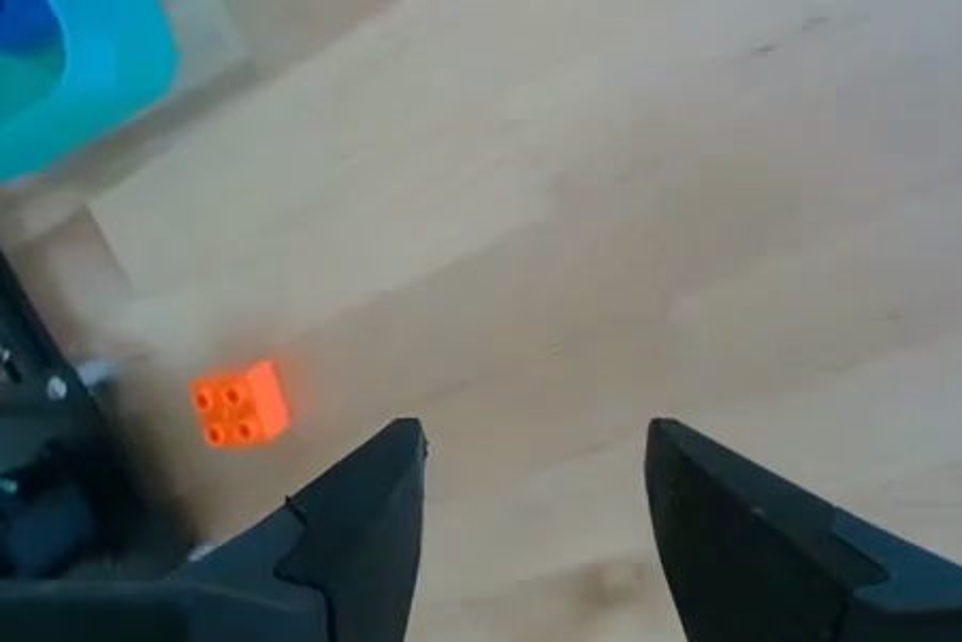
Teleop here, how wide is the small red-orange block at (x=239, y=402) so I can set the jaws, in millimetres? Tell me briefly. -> The physical width of the small red-orange block at (x=239, y=402) comes out to 34 mm.
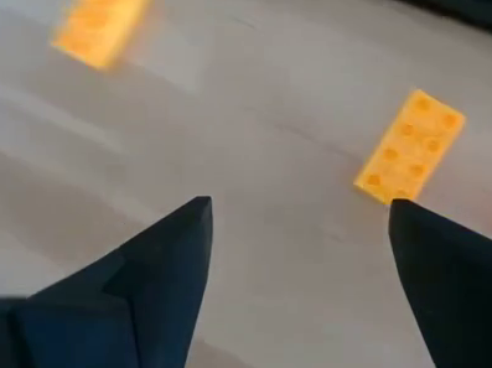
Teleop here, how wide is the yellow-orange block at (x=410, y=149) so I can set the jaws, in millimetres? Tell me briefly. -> The physical width of the yellow-orange block at (x=410, y=149) comes out to 34 mm.
